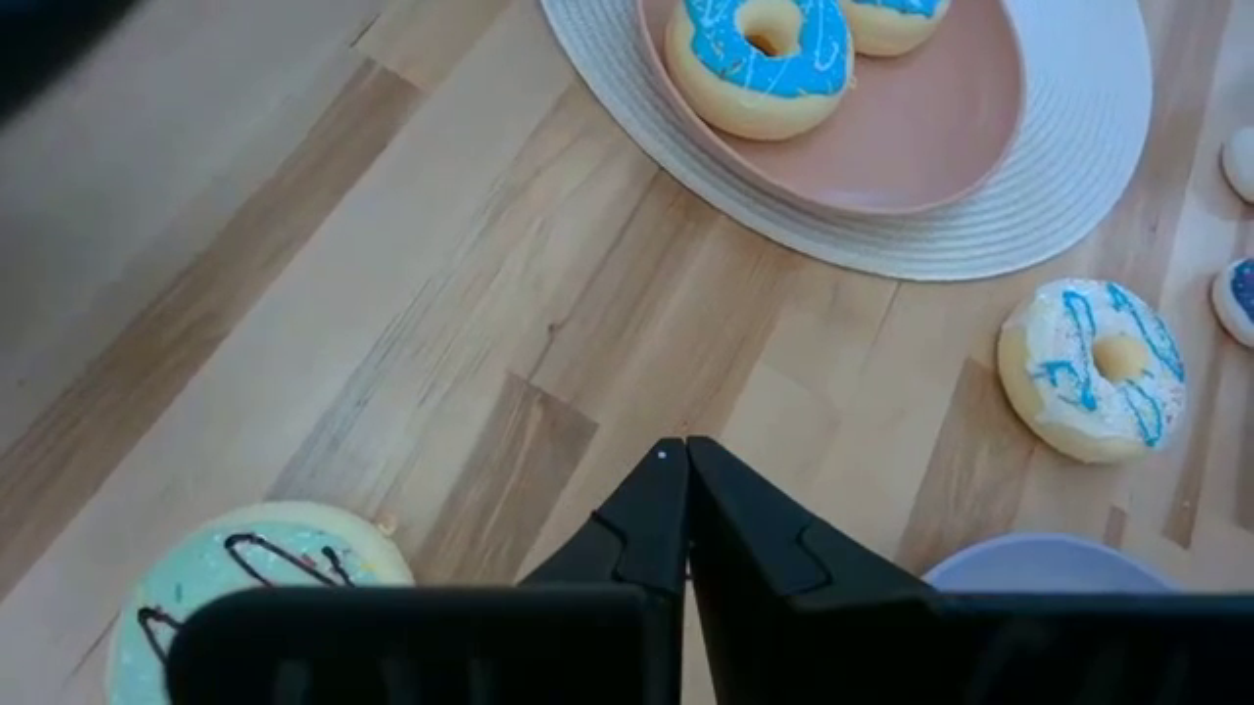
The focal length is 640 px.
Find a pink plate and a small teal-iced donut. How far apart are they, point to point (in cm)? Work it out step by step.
Pink plate: pixel (908, 147), depth ≈ 30.2 cm
Small teal-iced donut: pixel (759, 51), depth ≈ 26.4 cm
Gap in the image plane ≈ 8.3 cm
Depth gap = 30.2 - 26.4 = 3.8 cm
Total distance = √(gap in the image plane² + depth gap²) = √(8.3² + 3.8²) = 9.1 cm
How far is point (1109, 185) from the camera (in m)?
0.338
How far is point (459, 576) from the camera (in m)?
0.218
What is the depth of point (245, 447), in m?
0.214
